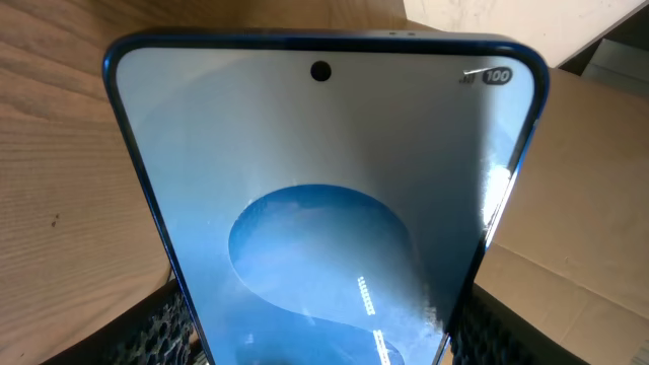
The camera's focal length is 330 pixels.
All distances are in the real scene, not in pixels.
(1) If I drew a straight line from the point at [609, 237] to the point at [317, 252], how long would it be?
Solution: Approx. 877 millimetres
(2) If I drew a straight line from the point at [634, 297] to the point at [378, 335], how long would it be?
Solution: Approx. 896 millimetres
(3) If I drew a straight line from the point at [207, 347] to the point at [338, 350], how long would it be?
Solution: Approx. 39 millimetres
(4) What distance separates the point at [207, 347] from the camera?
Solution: Approx. 97 millimetres
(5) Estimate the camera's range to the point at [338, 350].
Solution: Approx. 96 millimetres
